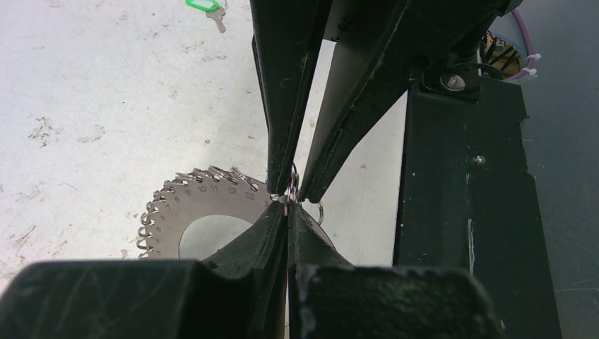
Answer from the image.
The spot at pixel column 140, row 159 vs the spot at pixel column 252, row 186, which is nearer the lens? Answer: spot at pixel column 252, row 186
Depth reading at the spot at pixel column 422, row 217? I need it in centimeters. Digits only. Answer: 28.0
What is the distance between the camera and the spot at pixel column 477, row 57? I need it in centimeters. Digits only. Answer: 39.3
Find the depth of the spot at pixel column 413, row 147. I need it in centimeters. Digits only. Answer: 31.9
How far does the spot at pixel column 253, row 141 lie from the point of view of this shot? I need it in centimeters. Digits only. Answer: 30.8
